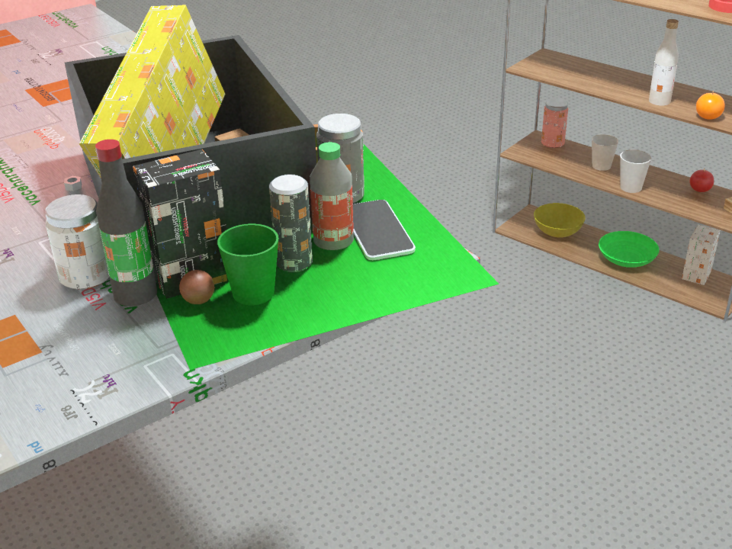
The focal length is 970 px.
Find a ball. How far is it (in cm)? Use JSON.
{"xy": [197, 287], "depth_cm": 130.2}
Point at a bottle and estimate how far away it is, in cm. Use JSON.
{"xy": [123, 231], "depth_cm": 126.5}
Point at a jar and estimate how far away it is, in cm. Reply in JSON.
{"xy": [76, 242], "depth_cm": 131.7}
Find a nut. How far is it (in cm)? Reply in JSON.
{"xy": [72, 183], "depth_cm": 159.5}
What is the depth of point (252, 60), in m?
1.605
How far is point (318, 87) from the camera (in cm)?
426.5
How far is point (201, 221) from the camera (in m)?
1.307
